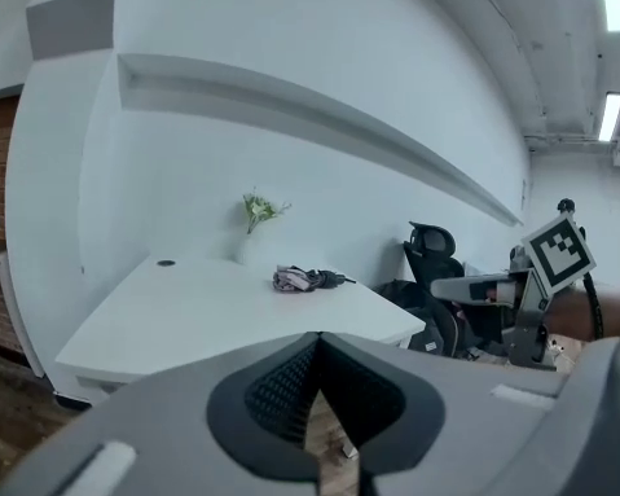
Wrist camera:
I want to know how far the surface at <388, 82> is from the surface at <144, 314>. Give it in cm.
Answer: 129.2 cm
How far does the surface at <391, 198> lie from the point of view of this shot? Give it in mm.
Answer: 1092 mm
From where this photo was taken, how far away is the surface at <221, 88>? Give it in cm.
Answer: 61.2 cm
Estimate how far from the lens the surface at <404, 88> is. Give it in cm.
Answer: 79.0 cm
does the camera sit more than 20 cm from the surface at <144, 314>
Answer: yes
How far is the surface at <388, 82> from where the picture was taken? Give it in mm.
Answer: 742 mm
